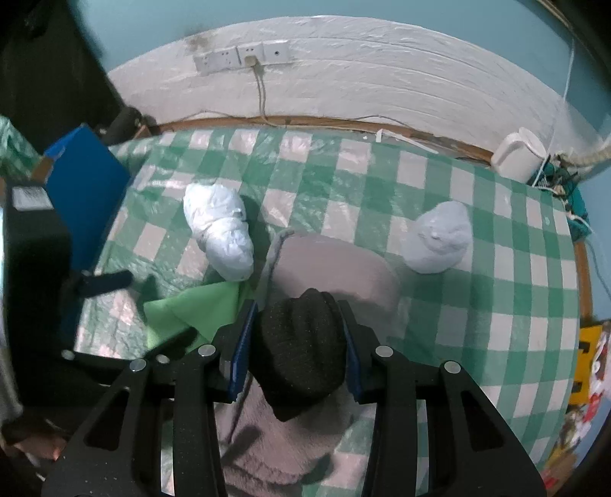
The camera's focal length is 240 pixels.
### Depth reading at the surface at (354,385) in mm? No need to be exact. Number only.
68

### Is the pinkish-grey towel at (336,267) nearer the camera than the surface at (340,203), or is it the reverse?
pinkish-grey towel at (336,267)

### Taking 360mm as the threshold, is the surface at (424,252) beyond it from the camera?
No.

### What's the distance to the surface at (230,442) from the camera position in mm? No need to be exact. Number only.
139

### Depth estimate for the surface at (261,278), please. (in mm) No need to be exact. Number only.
183

